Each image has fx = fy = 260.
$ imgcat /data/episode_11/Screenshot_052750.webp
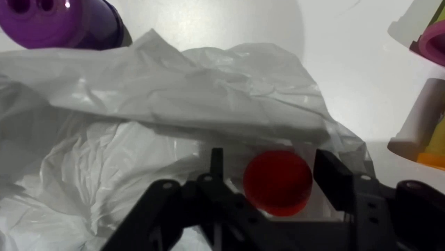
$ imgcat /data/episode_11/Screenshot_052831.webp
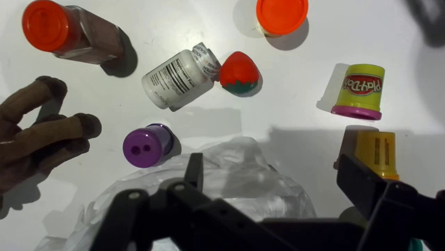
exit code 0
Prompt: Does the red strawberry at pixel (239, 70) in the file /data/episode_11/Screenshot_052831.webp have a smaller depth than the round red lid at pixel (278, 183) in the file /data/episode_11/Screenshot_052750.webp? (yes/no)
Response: No

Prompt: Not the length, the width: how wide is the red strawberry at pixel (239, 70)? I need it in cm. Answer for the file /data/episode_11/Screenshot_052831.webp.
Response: 4.5

